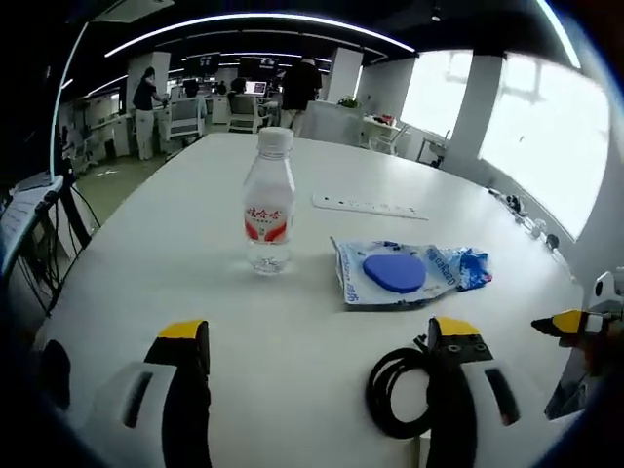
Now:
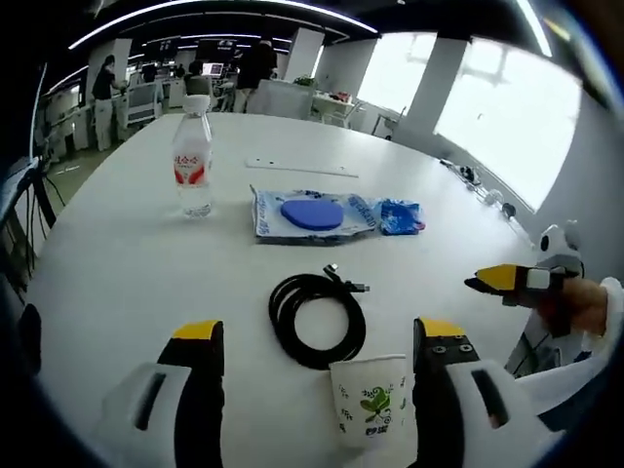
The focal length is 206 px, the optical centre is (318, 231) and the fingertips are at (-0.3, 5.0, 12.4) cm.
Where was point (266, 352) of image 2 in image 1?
[358, 430]
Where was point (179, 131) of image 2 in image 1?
[253, 171]
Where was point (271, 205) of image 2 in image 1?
[354, 262]
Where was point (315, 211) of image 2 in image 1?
[398, 268]
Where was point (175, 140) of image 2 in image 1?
[248, 182]
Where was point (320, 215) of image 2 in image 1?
[404, 274]
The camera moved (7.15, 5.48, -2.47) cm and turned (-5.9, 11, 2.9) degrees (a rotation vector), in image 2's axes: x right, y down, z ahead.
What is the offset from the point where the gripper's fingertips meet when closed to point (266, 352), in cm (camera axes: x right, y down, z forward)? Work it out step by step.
Same point in image 1: (358, 430)
Lens distortion: too large to triangulate
Depth by eye ≈ 17.1 cm
Right of the camera ≈ -5.0 cm
Down from the camera ≈ 11.7 cm
Offset = (right, down, depth) - fingertips = (-5.0, 11.7, 17.1) - (-0.3, 5.0, 12.4) = (-4.7, 6.7, 4.7) cm
Between the fingers? no
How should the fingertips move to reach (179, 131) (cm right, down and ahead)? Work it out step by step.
Same point in image 1: (253, 171)
Lens distortion: too large to triangulate
Depth by eye ≈ 18.4 cm
Right of the camera ≈ -16.6 cm
Down from the camera ≈ -12.1 cm
Offset = (right, down, depth) - fingertips = (-16.6, -12.1, 18.4) - (-0.3, 5.0, 12.4) = (-16.3, -17.1, 6.0) cm
Between the fingers? no
